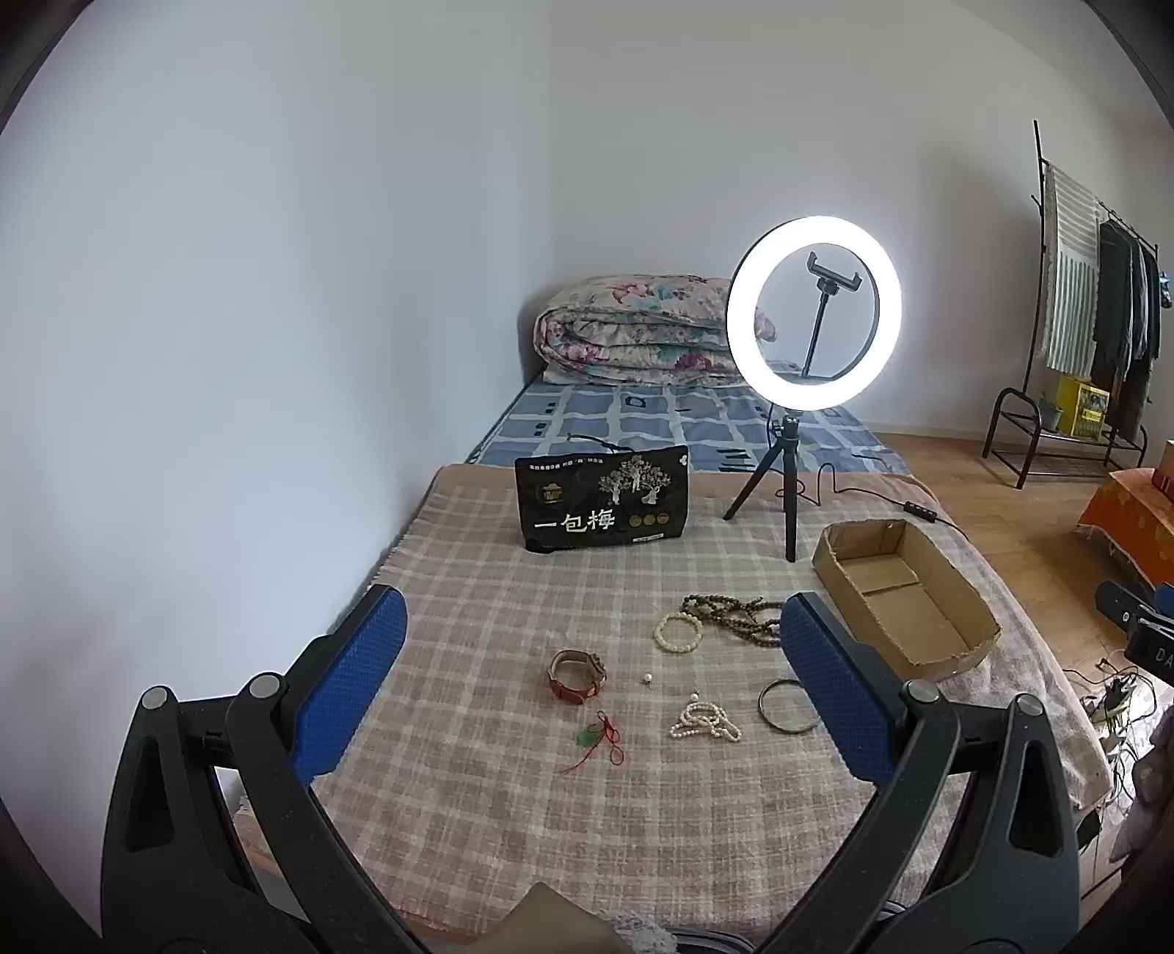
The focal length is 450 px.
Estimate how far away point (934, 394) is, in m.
1.735
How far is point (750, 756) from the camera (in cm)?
33.9
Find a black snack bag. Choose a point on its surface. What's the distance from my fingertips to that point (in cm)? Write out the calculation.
Where the fingertips would meet: at (587, 581), depth ≈ 13.1 cm
Black snack bag: at (601, 498), depth ≈ 62.4 cm
Forward = object depth - fingertip depth = 62.4 - 13.1 = 49.3 cm
Right of the fingertips ≈ 1.8 cm
Down from the fingertips ≈ 1.4 cm
Straight-line distance = sqrt(forward^2 + right^2 + down^2) = sqrt(49.3^2 + 1.8^2 + 1.4^2) = 49.4 cm
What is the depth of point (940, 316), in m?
1.563
